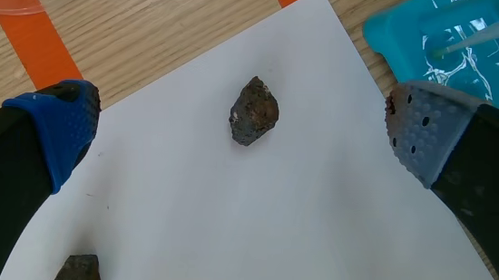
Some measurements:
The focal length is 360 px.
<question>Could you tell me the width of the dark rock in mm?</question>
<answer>25</answer>
